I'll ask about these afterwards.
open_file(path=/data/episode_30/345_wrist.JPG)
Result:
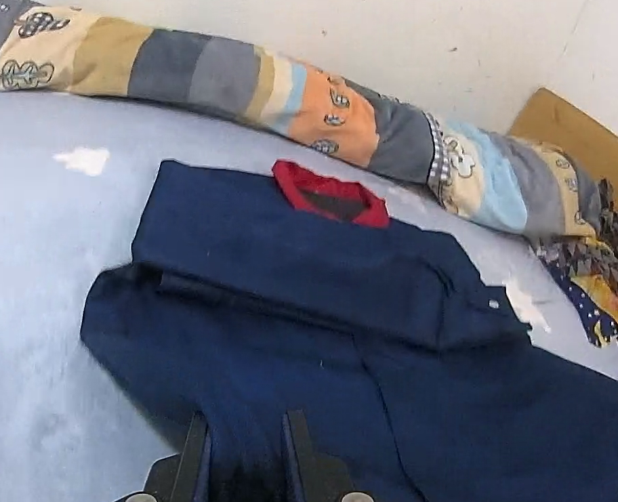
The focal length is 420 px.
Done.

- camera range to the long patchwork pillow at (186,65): 68.5 centimeters.
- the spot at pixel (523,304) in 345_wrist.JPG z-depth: 69.6 centimeters.
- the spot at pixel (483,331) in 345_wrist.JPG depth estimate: 47.7 centimeters.
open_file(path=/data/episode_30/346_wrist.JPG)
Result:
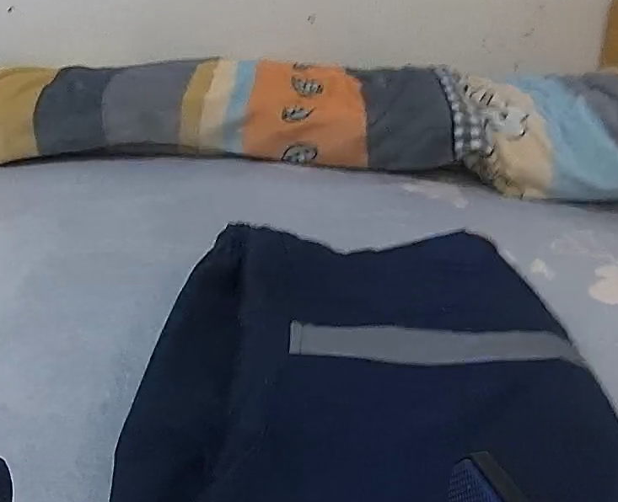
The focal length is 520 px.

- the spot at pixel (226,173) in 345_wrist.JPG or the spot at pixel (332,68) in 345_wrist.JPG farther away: The spot at pixel (332,68) in 345_wrist.JPG.
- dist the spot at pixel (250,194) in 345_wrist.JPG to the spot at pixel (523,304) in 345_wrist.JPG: 52.2 centimeters.
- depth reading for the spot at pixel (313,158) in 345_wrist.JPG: 79.2 centimeters.
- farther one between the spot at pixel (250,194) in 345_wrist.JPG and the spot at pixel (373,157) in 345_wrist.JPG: The spot at pixel (373,157) in 345_wrist.JPG.
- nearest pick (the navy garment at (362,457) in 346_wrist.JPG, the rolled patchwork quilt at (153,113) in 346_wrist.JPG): The navy garment.
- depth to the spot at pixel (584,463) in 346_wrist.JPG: 22.1 centimeters.
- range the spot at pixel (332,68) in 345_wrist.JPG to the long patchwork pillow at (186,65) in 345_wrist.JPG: 69.9 centimeters.
